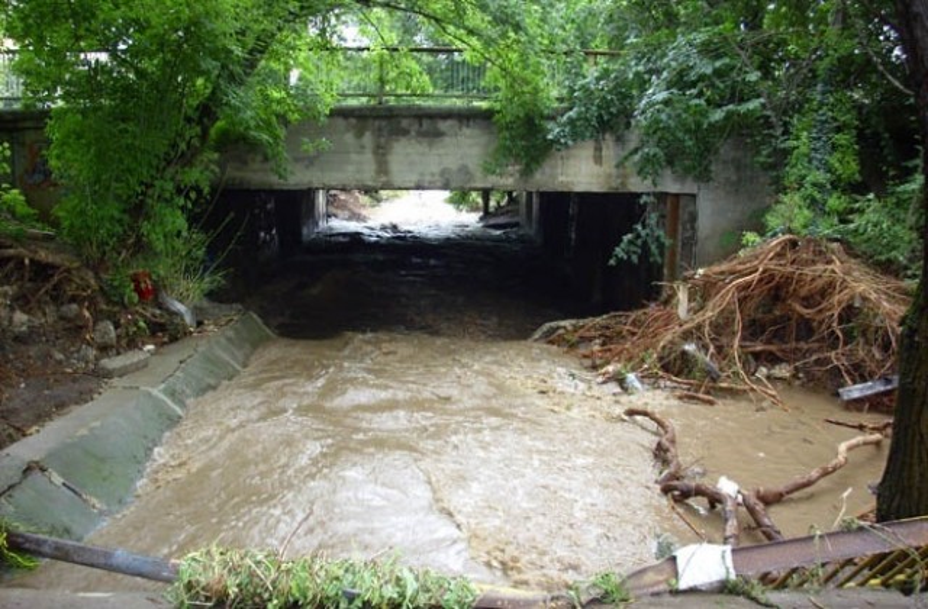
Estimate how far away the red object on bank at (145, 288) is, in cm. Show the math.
Opposite edges: (138, 270), (148, 302)
Physical size ≈ 35.9 cm
Apparent size = √((148 − 138)² + (302 − 270)²) = 34 px
Focal length ≈ 730 px
Depth = focal length × physical size / apparent size = 730 × 35.9 / 34 = 770.8 cm
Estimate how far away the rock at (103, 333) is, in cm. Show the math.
Opposite edges: (105, 320), (105, 348)
Physical size ≈ 27.8 cm
Apparent size = 348 − 320 = 28 px
Depth = focal length × physical size / apparent size = 730 × 27.8 / 28 = 724.8 cm
